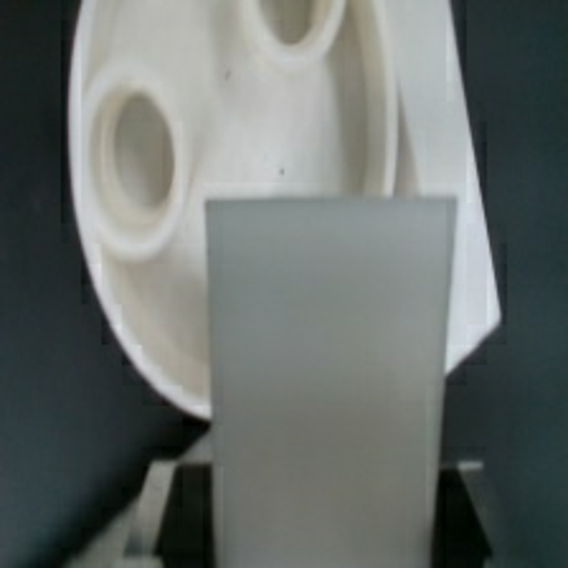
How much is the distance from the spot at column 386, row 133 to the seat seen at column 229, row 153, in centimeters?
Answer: 5.6 cm
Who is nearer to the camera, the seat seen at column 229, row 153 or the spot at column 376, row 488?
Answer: the spot at column 376, row 488
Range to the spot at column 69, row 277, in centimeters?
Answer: 15.1 cm
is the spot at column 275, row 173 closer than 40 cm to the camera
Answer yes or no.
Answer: yes
